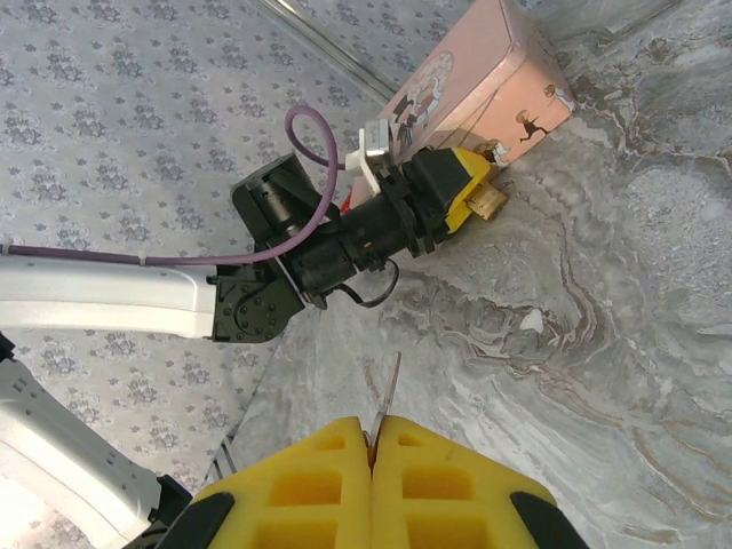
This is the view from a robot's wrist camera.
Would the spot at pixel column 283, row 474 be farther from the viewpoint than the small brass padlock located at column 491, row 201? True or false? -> False.
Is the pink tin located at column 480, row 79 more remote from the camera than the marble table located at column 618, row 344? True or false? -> True.
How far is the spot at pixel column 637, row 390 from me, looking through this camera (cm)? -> 24.2 cm.
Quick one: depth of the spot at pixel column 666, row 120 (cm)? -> 31.0 cm.
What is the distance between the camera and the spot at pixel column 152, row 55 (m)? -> 0.726 m.
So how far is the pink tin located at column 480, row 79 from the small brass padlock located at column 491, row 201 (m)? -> 0.107 m.
